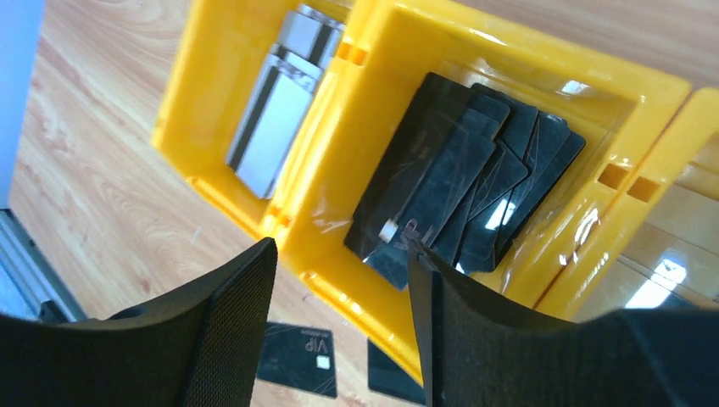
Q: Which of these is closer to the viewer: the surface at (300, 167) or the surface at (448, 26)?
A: surface at (448, 26)
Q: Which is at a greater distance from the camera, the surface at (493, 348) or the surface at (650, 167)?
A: surface at (650, 167)
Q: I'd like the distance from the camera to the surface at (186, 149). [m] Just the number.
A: 0.26
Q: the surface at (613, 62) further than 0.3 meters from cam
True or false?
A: false
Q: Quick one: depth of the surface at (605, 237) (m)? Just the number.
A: 0.12
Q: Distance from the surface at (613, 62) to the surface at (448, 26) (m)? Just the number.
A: 0.06
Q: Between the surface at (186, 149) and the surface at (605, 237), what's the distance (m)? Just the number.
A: 0.25
